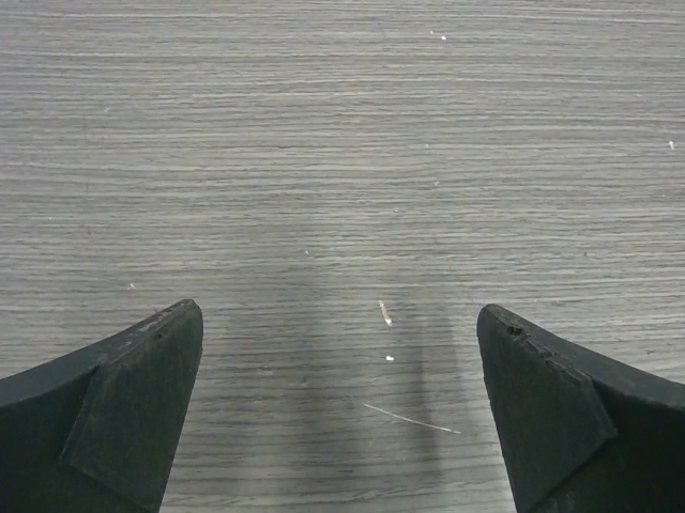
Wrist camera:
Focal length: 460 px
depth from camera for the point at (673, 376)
roughly 17.9 centimeters
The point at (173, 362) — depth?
roughly 12.3 centimeters
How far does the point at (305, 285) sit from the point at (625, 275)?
roughly 13.4 centimeters
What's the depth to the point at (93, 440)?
roughly 8.5 centimeters
